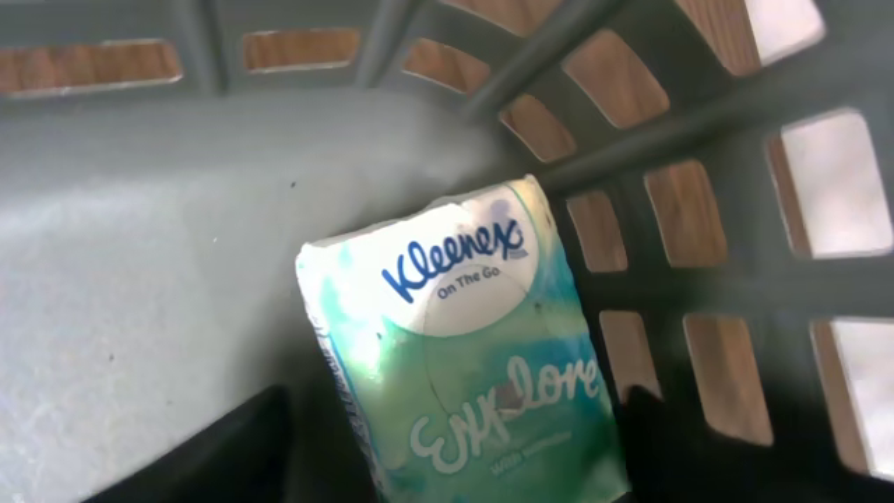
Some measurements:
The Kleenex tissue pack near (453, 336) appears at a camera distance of 8.4 cm.
